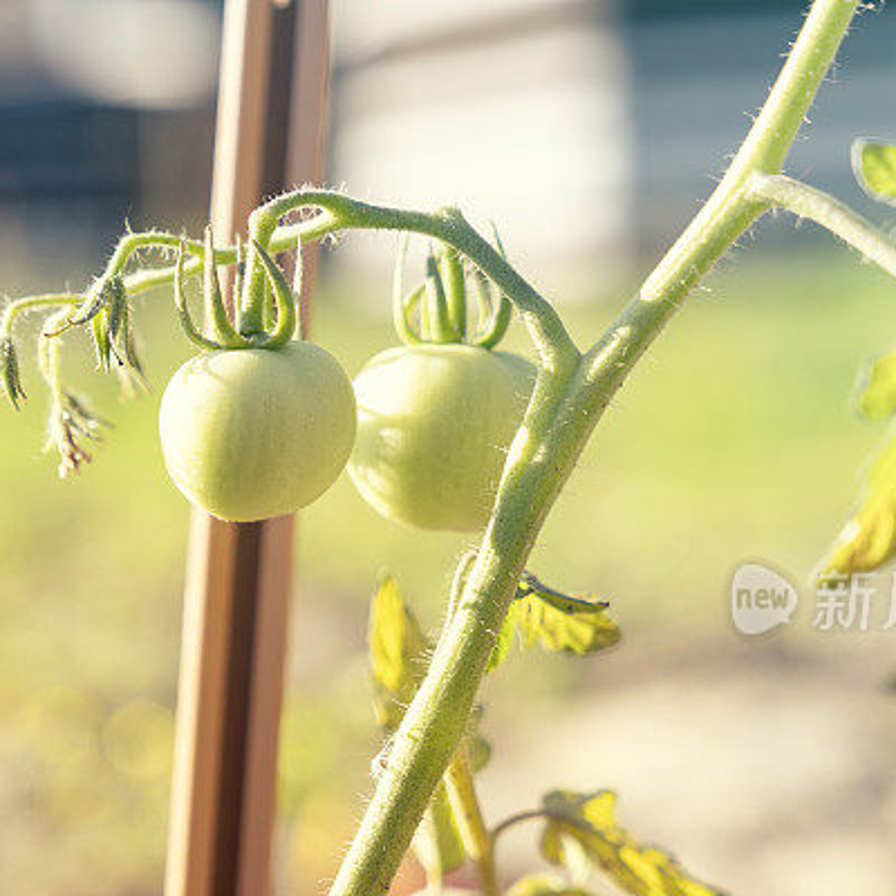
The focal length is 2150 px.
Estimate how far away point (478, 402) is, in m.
0.46
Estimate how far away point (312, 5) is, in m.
0.61
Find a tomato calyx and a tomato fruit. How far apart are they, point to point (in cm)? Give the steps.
Tomato calyx: at (252, 299), depth: about 44.0 cm
Tomato fruit: at (256, 428), depth: about 43.2 cm
Gap across the image: about 2.7 cm
Depth gap = 44.0 - 43.2 = 0.8 cm
Total distance = sqrt(gap across the image^2 + depth gap^2) = sqrt(2.7^2 + 0.8^2) = 2.8 cm
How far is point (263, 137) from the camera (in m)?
0.61
